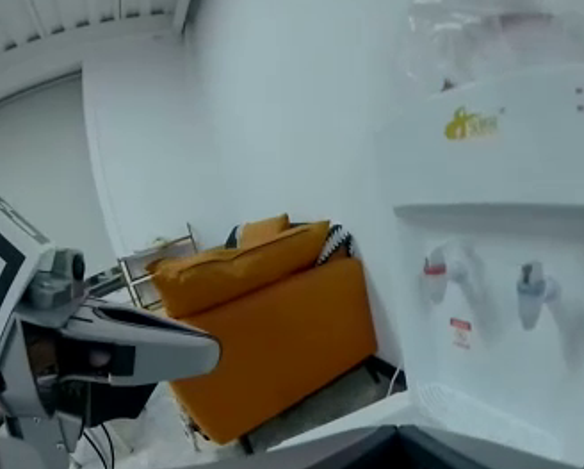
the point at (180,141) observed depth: 2.688 metres
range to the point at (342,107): 0.810 metres
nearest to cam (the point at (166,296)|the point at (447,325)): the point at (447,325)
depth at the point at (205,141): 2.706 metres
